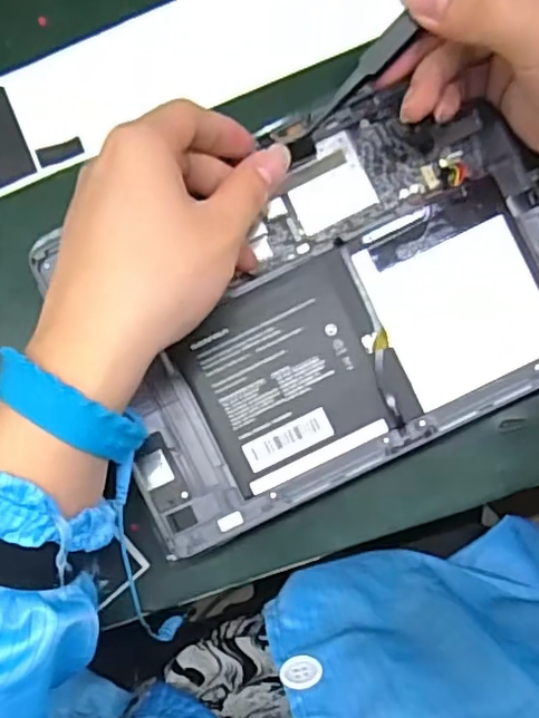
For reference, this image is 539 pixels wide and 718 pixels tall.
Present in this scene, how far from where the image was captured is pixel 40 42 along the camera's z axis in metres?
0.394

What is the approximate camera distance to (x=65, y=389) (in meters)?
0.246

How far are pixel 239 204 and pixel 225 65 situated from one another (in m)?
0.129

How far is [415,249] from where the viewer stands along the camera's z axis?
351 millimetres

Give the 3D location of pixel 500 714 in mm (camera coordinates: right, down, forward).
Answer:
(82, 126, 232)

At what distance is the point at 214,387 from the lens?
13.32 inches

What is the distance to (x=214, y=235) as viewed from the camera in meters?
0.281

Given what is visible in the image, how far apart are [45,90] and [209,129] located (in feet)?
0.392

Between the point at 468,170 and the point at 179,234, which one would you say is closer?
the point at 179,234

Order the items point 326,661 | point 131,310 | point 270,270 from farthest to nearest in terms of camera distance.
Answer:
point 270,270
point 326,661
point 131,310

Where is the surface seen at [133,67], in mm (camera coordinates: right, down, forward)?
(-73, -149, 391)

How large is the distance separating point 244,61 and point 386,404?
194 millimetres

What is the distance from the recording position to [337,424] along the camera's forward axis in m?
0.339

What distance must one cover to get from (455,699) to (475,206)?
0.229 meters

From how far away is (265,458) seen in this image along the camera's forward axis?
335 mm

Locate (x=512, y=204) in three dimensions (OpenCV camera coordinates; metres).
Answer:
(0.115, -0.070, 0.356)

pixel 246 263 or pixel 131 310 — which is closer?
pixel 131 310

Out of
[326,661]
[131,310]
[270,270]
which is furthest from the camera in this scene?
[270,270]

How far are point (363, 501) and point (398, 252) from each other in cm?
12.4

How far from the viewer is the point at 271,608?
36.1 cm

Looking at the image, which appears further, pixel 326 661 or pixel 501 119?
pixel 501 119

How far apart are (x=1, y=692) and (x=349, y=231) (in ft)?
0.842

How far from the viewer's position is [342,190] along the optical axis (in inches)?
17.06
